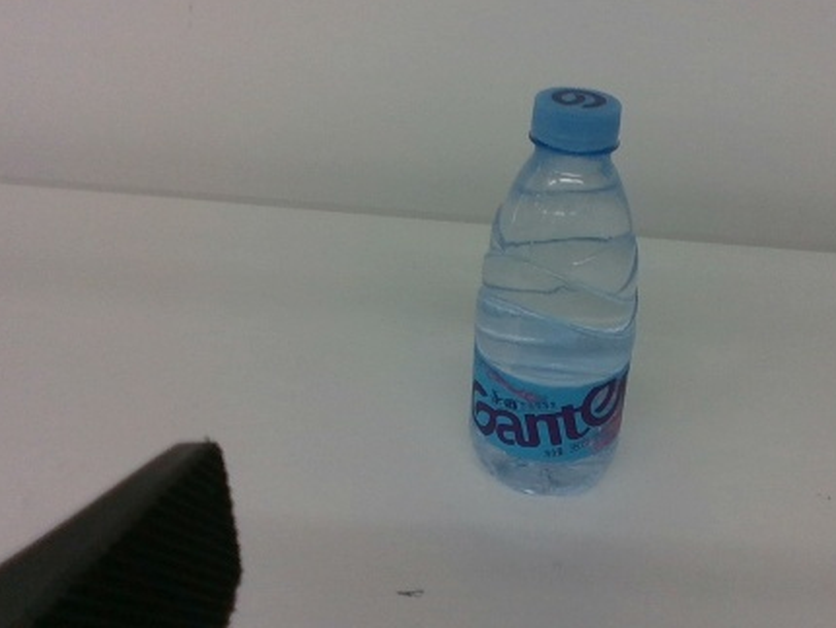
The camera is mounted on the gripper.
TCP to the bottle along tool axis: 8 in
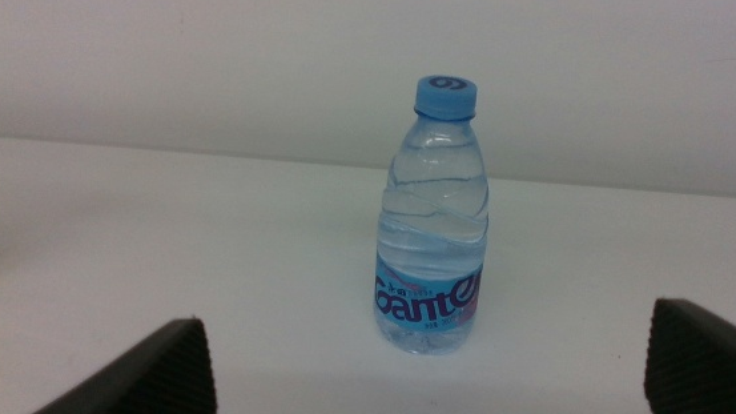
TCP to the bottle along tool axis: 8 in
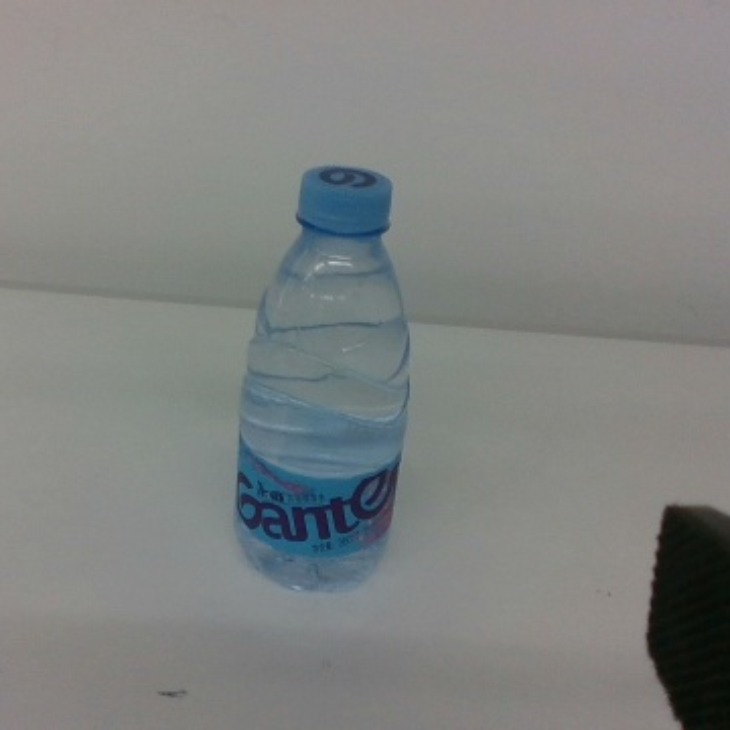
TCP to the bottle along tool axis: 8 in
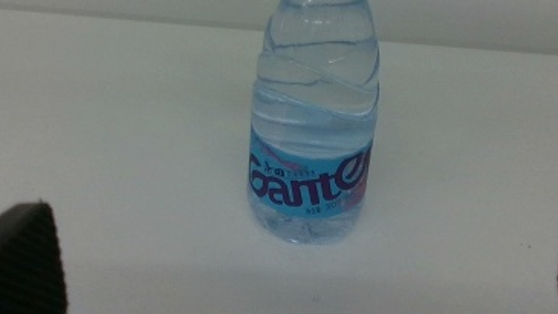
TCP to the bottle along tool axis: 8 in
